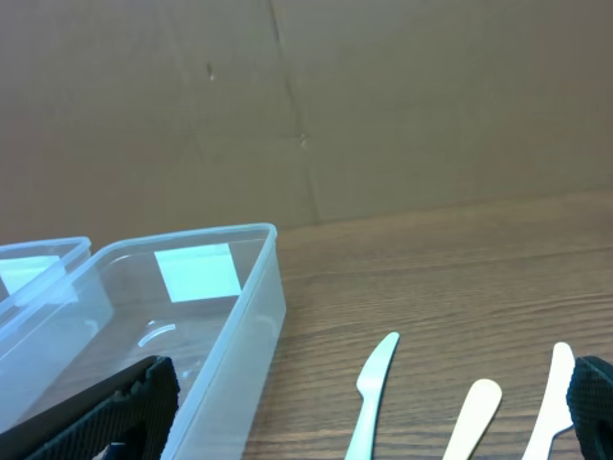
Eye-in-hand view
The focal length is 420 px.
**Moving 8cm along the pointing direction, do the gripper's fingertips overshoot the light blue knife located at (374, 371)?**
No.

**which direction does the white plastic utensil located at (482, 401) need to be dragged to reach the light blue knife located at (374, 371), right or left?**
Left.

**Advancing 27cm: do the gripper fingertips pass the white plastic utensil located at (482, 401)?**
Yes.

